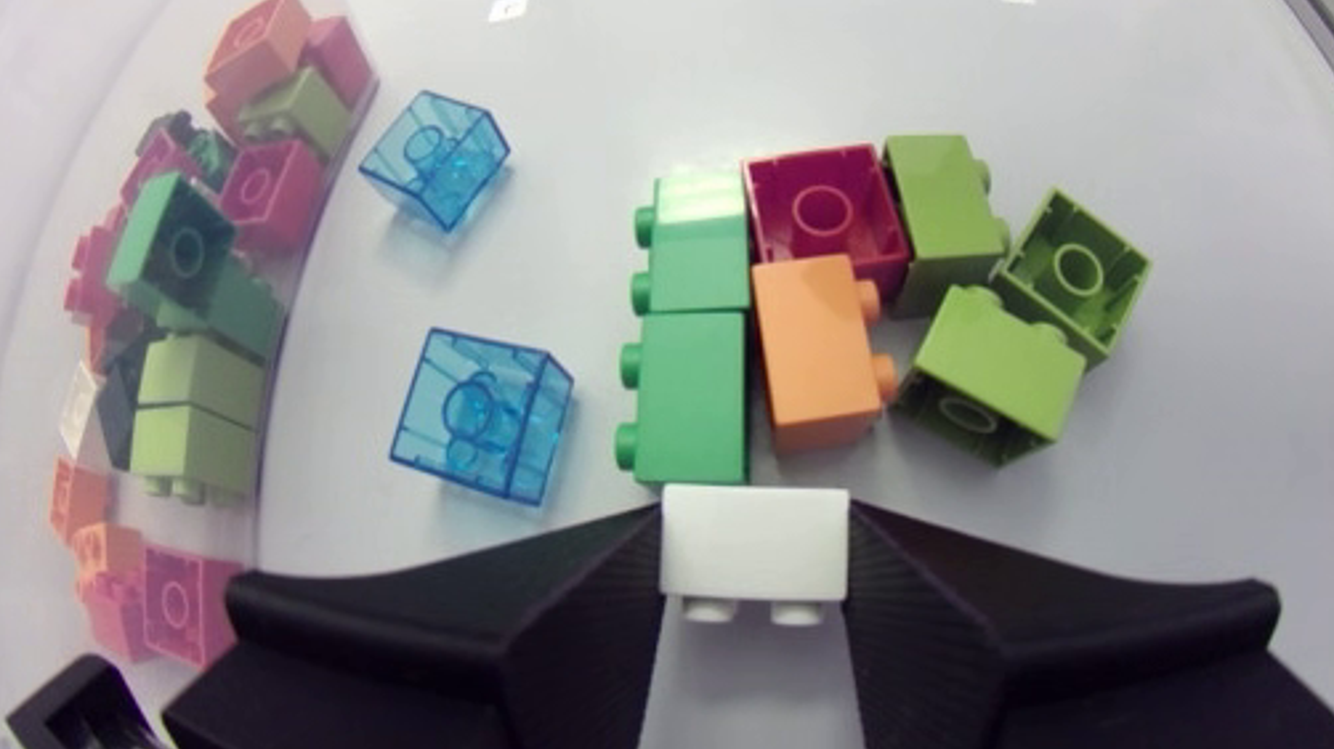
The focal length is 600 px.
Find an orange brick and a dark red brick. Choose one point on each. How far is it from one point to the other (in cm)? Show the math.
Orange brick: at (817, 346), depth ≈ 10.8 cm
Dark red brick: at (825, 203), depth ≈ 13.3 cm
Gap across the image ≈ 3.3 cm
Depth gap = 13.3 - 10.8 = 2.5 cm
Total distance = √(gap across the image² + depth gap²) = √(3.3² + 2.5²) = 4.1 cm
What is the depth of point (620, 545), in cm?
7.4
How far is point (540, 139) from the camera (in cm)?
16.6
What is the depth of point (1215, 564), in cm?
11.7
